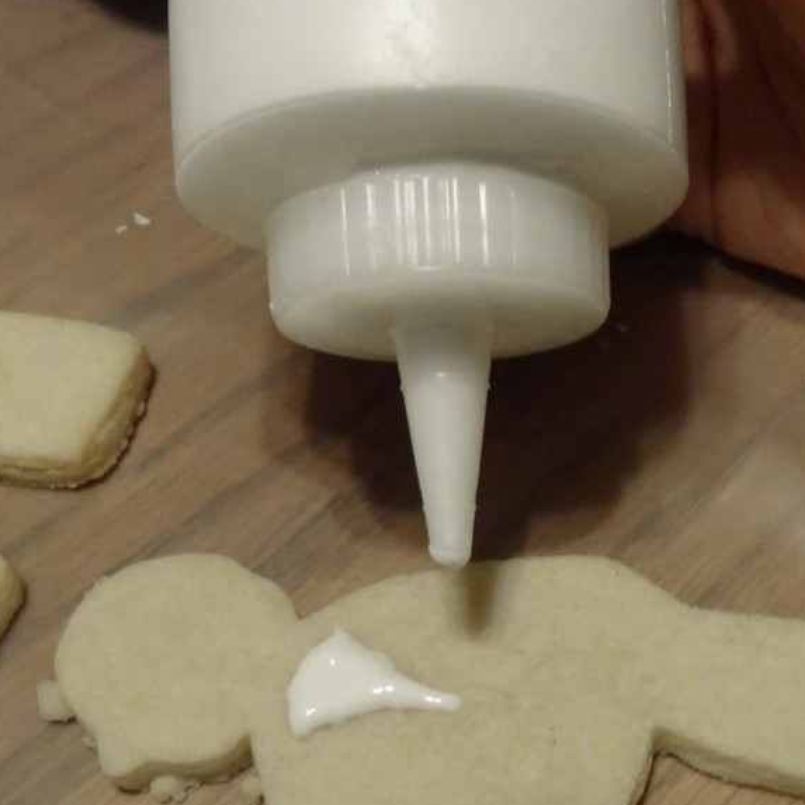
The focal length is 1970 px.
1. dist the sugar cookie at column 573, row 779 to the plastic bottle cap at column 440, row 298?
Around 6.1 centimeters.
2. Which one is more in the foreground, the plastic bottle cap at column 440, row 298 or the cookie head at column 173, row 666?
The plastic bottle cap.
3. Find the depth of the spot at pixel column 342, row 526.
Around 26.2 centimeters.
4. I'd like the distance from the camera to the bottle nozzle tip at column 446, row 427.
Around 22.2 centimeters.
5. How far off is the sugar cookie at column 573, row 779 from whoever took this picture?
Around 23.5 centimeters.
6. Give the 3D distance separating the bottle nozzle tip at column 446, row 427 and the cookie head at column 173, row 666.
Around 4.9 centimeters.
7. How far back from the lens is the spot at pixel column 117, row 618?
Around 24.6 centimeters.
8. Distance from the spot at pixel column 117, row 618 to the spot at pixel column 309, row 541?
Around 2.9 centimeters.
